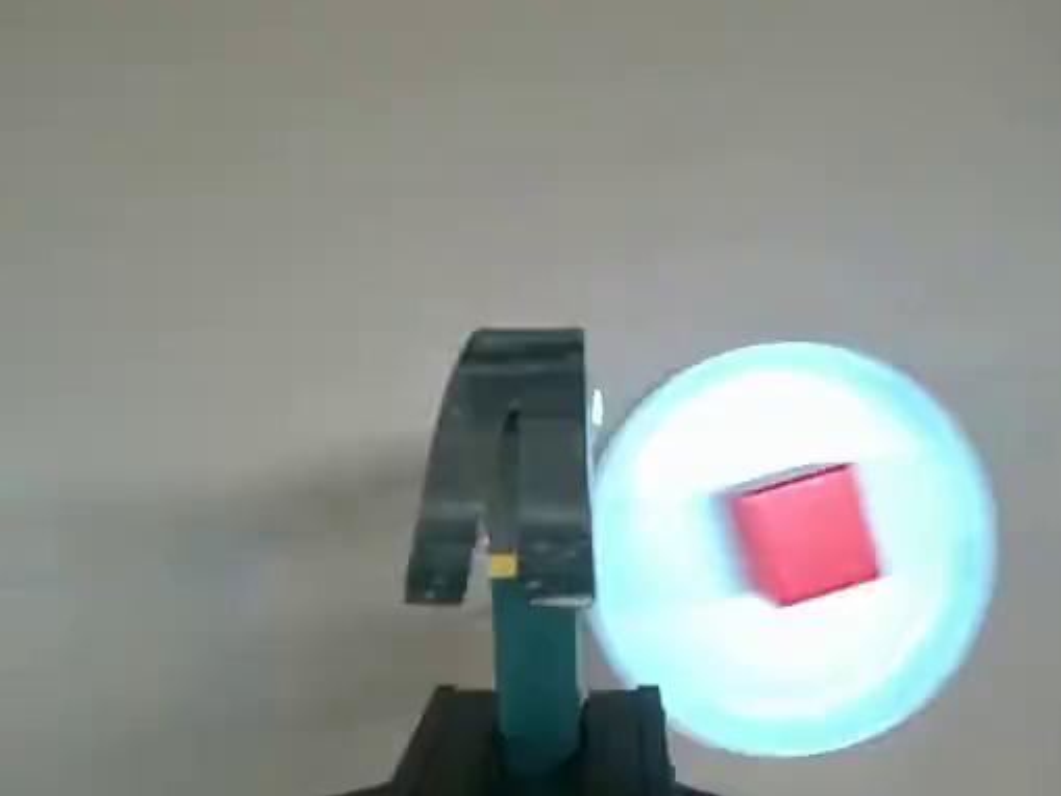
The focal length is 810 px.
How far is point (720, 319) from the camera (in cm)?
37.3
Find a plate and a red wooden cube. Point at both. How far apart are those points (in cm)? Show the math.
Plate: at (907, 613), depth ≈ 37.5 cm
Red wooden cube: at (803, 534), depth ≈ 32.5 cm
Offset in the image plane ≈ 7.4 cm
Depth offset = 37.5 - 32.5 = 5.0 cm
Straight-line distance = √(offset in the image plane² + depth offset²) = √(7.4² + 5.0²) = 8.9 cm
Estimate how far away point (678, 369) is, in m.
0.372
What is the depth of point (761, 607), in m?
0.371
